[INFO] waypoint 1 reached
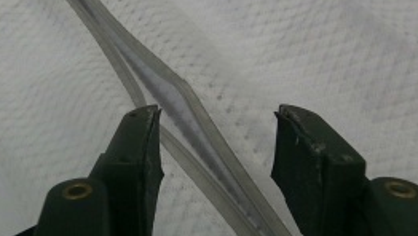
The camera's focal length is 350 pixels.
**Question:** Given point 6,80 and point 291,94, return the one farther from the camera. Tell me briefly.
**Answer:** Point 6,80 is further away.

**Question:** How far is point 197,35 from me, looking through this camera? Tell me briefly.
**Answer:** About 18.2cm from the camera.

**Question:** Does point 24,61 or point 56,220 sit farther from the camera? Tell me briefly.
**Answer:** Point 24,61 sits farther back.

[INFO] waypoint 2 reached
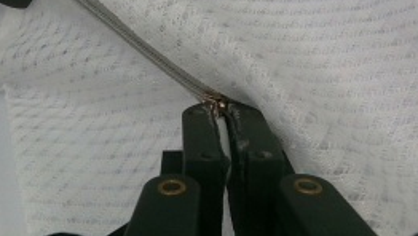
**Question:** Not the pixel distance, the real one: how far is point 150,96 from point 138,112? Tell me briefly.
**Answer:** Just about 0.8cm.

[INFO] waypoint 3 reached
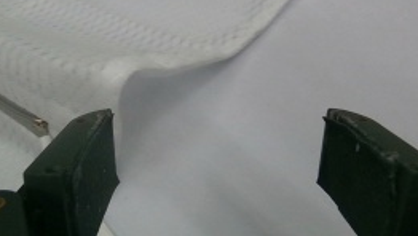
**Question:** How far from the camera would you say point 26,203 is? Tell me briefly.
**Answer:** Close to 6.9cm.

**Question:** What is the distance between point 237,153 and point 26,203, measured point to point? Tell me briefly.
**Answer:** Around 10.7cm.

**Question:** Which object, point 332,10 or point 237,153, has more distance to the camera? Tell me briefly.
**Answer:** Point 332,10 is further.

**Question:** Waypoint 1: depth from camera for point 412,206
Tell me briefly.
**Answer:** Around 6.7cm.

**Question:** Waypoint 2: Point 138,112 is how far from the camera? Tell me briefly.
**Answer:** That's 13.3cm.

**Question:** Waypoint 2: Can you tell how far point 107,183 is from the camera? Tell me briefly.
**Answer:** About 12.2cm.

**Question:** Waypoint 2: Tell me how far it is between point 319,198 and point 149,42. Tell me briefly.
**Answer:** About 7.0cm.

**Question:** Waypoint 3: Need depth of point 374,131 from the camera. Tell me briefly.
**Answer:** 8.8cm or so.

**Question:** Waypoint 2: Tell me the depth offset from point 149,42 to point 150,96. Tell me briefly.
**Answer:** My estimate is 2.2cm.

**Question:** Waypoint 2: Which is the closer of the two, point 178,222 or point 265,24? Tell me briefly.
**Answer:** Point 178,222 is closer to the camera.

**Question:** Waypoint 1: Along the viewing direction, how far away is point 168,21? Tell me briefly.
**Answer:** 18.8cm, roughly.

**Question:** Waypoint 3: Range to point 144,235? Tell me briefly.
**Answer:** Estimated at 14.8cm.

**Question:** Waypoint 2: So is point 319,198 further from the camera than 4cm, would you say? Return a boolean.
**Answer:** True

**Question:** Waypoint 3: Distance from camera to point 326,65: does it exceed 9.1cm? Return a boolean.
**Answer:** True

